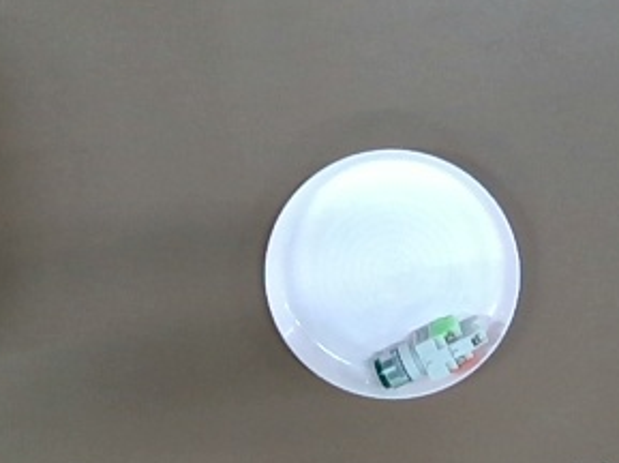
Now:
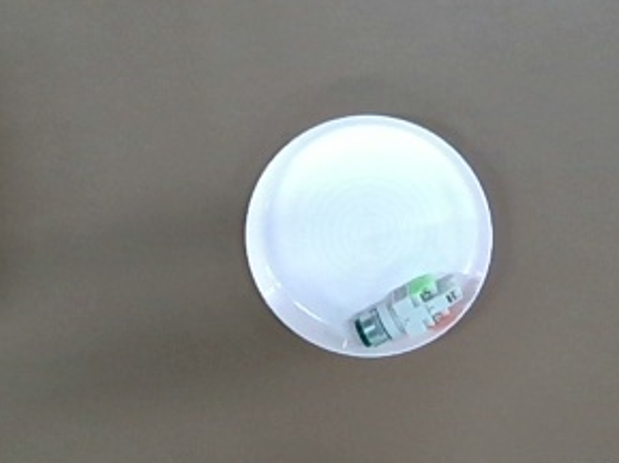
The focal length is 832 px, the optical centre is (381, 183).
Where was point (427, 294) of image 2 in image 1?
[451, 336]
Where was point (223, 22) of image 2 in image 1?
[251, 48]
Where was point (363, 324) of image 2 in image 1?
[383, 365]
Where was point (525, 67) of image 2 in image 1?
[559, 105]
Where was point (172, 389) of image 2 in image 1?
[181, 424]
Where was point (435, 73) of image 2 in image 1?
[466, 109]
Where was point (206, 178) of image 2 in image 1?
[226, 208]
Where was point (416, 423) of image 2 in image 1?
out of view
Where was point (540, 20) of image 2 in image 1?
[576, 58]
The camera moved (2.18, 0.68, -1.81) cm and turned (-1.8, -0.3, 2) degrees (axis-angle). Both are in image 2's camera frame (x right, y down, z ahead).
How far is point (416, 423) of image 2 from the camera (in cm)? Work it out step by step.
Same point in image 1: out of view, so can't triangulate
Depth by eye ≈ 65.8 cm
